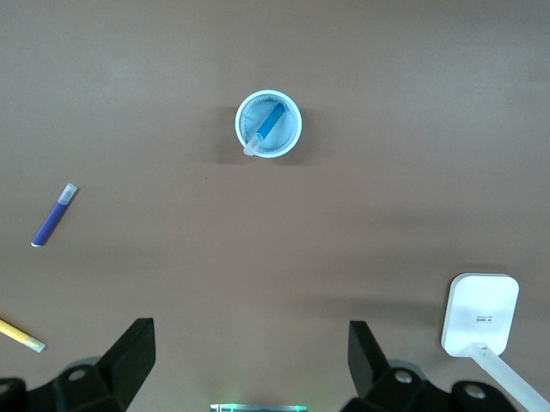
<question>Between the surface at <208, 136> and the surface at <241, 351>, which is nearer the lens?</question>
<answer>I'd say the surface at <208, 136>.</answer>
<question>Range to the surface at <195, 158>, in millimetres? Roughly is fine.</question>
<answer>Maybe 555 mm.</answer>
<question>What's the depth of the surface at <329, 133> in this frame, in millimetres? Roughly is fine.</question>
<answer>The surface at <329, 133> sits about 548 mm away.</answer>
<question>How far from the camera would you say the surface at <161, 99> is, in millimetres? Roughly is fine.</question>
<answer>534 mm or so.</answer>
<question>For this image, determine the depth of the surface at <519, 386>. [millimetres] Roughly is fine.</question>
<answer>Approximately 509 mm.</answer>
